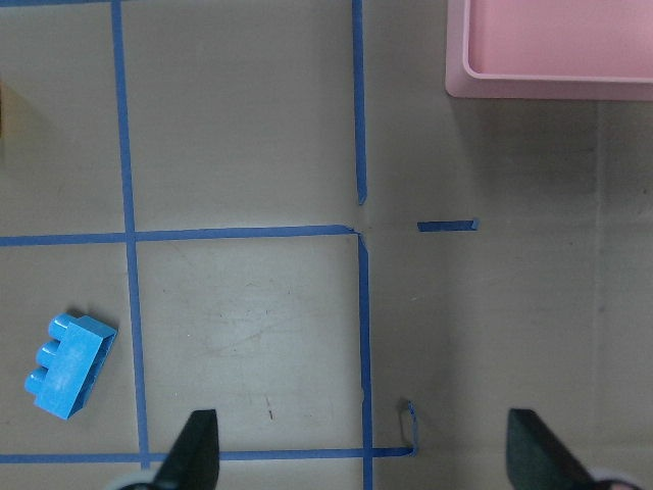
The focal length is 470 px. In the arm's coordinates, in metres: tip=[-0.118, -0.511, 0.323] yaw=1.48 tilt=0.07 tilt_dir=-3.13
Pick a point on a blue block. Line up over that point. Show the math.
Blue block: at (71, 359)
Spot straight below the gripper: (346, 289)
Error right in the image ~ -0.274 m
Error up in the image ~ -0.063 m
Image right, in the arm's axes = (cos(yaw), sin(yaw)) = (cos(1.48), sin(1.48)) = (0.091, 0.996)
Image up, in the arm's axes = (-sin(yaw), cos(yaw)) = (-0.996, 0.091)
Move = error right * image right + error up * image up = -0.274 * (0.091, 0.996) + (-0.063) * (-0.996, 0.091) = (0.038, -0.279) m
Goal = tip + move = (-0.118, -0.511) + (0.038, -0.279) = (-0.080, -0.790) m
Distance to move = sqrt(0.038**2 + (-0.279)**2) = 0.282 m
Already lined up (within 0.02 m)? 0.282 >= 0.02, so no
